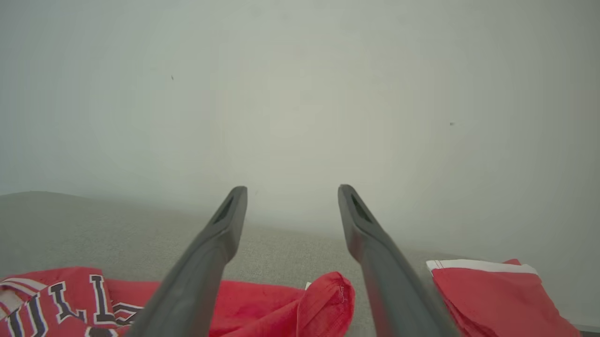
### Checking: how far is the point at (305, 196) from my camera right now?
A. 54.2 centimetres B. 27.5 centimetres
A. 54.2 centimetres

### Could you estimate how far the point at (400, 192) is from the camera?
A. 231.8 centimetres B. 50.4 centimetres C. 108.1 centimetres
B. 50.4 centimetres

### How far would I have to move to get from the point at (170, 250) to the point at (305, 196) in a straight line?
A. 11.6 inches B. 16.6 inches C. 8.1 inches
A. 11.6 inches

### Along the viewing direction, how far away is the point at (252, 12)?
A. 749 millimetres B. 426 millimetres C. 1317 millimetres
B. 426 millimetres

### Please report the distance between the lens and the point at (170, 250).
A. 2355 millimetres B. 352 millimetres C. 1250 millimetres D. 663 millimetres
B. 352 millimetres

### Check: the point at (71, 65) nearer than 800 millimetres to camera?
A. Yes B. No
A. Yes

